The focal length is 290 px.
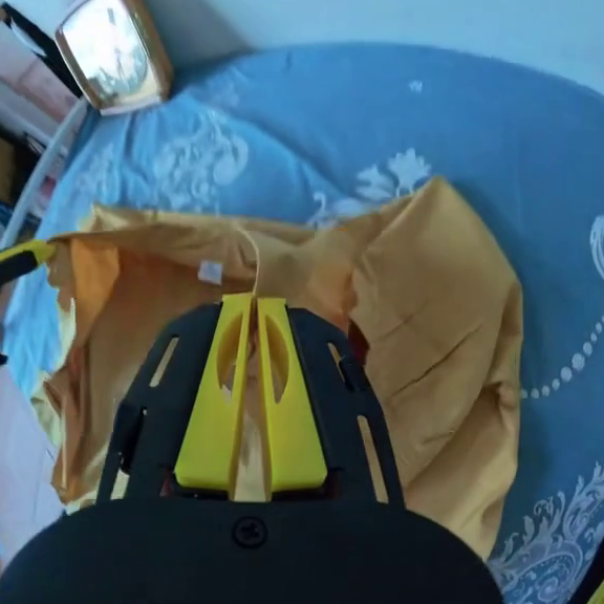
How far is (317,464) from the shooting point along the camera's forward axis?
6.2 centimetres

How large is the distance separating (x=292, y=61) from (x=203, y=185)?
282 millimetres

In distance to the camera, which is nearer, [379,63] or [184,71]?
[379,63]

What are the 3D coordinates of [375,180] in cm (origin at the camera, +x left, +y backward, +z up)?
(-8.8, -32.0, 13.8)

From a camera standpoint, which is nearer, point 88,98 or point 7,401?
point 88,98

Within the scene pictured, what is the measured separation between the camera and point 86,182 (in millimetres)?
533

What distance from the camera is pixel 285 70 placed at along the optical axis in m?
0.413

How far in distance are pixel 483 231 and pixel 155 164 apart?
1.699 ft

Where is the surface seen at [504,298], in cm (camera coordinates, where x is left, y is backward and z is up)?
(-17.6, -22.3, 0.3)

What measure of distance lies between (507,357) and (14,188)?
88.99 inches

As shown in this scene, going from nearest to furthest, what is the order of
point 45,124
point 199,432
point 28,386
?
point 199,432 < point 28,386 < point 45,124

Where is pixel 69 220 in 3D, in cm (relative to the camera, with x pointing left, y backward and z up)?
(52.5, -51.9, 19.3)

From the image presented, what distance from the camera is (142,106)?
52.6 centimetres

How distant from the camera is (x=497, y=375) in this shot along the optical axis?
0.219 metres

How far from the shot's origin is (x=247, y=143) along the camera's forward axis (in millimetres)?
395

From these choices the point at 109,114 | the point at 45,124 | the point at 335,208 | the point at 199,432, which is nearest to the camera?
the point at 199,432

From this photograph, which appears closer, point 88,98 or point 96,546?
point 96,546

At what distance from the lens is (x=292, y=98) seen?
1.284 ft

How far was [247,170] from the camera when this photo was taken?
1.253ft

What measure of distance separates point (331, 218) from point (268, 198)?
0.090m

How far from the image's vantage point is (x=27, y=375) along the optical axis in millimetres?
438

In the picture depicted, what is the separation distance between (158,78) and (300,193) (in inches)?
17.57

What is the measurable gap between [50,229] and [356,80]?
2.443 feet
